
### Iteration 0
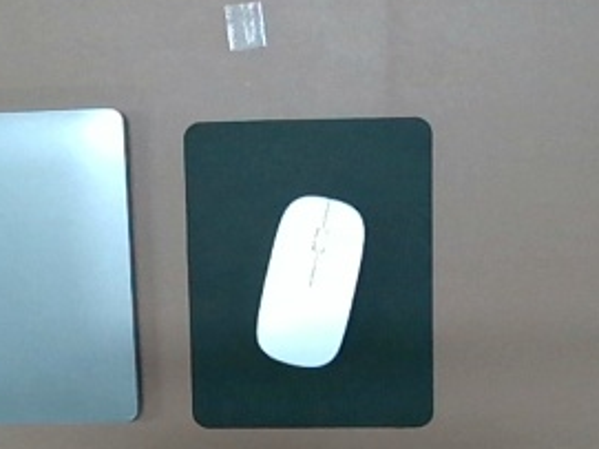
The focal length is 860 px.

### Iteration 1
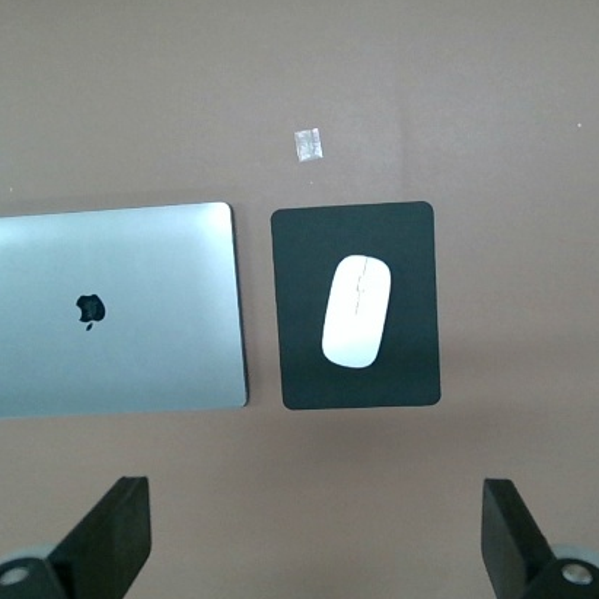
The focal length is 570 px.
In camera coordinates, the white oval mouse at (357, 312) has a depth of 55.8 cm.
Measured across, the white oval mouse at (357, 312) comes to 5.9 cm.
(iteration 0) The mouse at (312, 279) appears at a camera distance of 55.7 cm.
